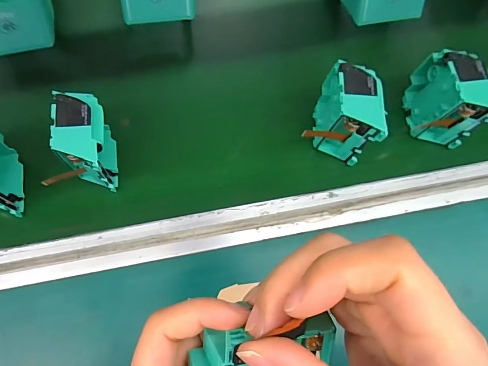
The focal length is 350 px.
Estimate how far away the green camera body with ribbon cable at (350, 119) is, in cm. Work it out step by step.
Endpoints: (371, 70), (335, 158)
Physical size: about 9.4 cm
Apparent size = sqrt((371 - 335)^2 + (158 - 70)^2) = 95 px
Depth = focal length * physical size / apparent size = 350 * 9.4 / 95 = 34.6 cm
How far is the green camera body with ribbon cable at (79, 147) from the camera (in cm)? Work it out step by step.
Endpoints: (83, 93), (83, 180)
Physical size: about 8.1 cm
Apparent size = 180 - 93 = 87 px
Depth = focal length * physical size / apparent size = 350 * 8.1 / 87 = 32.6 cm
